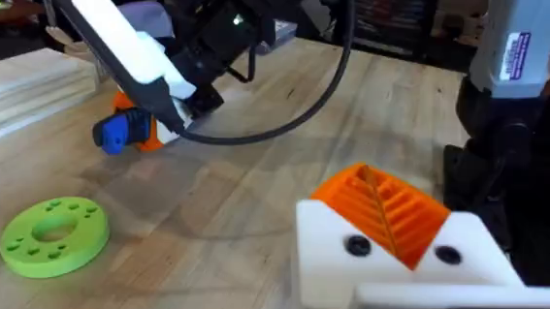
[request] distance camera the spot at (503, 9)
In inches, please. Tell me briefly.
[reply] That's 13.4 inches.
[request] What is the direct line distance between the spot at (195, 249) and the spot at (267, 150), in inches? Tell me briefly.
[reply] It comes to 7.9 inches.
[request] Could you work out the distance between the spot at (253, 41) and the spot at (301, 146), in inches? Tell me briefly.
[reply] That's roughly 8.1 inches.
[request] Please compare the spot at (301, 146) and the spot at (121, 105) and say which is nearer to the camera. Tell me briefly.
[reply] Should be the spot at (121, 105).
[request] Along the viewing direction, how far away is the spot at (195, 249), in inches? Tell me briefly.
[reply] 14.2 inches from the camera.
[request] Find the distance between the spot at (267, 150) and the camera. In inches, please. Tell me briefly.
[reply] 20.4 inches or so.
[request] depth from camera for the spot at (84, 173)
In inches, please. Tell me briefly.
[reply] 17.4 inches, roughly.
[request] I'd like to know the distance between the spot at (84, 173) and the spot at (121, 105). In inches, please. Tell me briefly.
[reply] ~3.9 inches
